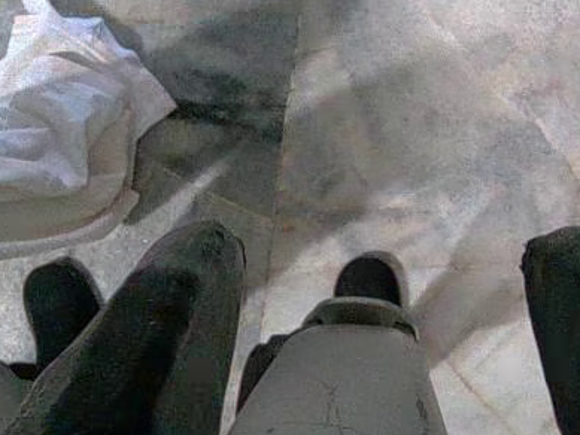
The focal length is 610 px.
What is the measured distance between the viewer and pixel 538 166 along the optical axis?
60.9 centimetres

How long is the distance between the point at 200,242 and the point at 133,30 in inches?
24.12

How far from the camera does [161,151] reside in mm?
646

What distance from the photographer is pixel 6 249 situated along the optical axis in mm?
464

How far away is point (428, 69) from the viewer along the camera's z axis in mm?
621

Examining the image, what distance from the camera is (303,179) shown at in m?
0.64

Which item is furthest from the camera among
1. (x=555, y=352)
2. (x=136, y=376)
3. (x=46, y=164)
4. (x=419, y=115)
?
(x=419, y=115)

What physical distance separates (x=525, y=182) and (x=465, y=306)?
14.5cm

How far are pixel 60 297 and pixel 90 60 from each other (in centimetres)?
24.5

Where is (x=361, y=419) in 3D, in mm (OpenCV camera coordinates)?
(21, 58, 171)

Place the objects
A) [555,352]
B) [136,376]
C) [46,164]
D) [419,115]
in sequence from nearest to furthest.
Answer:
1. [136,376]
2. [555,352]
3. [46,164]
4. [419,115]

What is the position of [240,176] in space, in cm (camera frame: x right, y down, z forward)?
(-4.9, -4.2, 64.1)

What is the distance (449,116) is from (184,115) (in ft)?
0.91

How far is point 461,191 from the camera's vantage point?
61.8 cm

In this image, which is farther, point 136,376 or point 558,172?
point 558,172

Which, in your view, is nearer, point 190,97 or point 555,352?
point 555,352

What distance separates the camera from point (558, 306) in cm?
8.3

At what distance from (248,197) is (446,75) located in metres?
0.24

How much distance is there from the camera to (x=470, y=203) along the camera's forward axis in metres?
0.62

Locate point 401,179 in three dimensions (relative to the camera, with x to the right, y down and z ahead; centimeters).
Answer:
(11.9, -4.0, 62.5)

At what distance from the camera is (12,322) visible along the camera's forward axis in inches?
26.30

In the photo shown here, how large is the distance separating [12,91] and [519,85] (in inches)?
19.43

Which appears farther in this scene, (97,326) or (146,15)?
(146,15)
